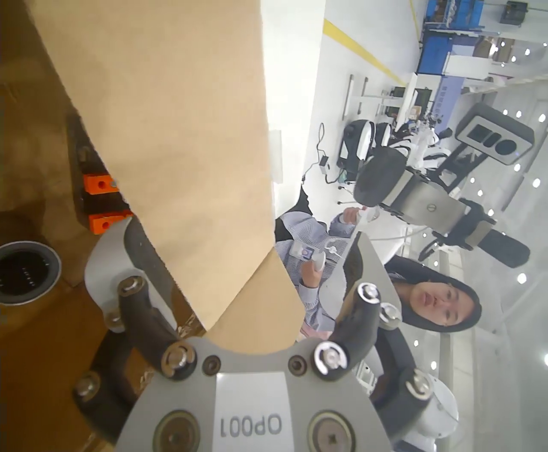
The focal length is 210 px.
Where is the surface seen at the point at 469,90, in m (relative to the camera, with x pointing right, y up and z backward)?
(5.721, 3.607, -5.012)

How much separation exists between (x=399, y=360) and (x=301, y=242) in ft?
2.725

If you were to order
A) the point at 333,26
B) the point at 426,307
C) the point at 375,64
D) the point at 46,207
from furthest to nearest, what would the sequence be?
the point at 375,64, the point at 333,26, the point at 426,307, the point at 46,207

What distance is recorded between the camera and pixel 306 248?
87.8 centimetres

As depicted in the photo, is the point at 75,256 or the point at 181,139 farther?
the point at 75,256

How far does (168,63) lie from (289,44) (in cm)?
42.5

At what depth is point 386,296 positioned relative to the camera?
85 millimetres

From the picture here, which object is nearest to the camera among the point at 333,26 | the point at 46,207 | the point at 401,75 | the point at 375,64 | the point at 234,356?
the point at 234,356

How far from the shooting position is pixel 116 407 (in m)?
0.060

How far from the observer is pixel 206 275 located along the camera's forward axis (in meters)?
0.165

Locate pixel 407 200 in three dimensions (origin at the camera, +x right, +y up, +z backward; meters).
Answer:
(0.160, 0.024, -0.217)

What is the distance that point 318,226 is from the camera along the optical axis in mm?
954

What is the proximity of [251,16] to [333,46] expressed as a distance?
7.800 feet

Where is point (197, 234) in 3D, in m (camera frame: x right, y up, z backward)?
(-0.044, -0.008, -0.141)

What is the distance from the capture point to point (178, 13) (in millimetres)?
83

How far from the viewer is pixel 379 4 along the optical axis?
2.328m

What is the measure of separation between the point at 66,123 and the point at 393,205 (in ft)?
1.091

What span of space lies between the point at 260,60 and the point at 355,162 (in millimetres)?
3091

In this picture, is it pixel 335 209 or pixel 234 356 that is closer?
pixel 234 356

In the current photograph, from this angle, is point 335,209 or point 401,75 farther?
point 401,75

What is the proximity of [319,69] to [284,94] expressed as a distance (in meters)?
1.787

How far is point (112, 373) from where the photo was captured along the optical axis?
2.63 inches

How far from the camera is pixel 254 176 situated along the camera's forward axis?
0.173 metres
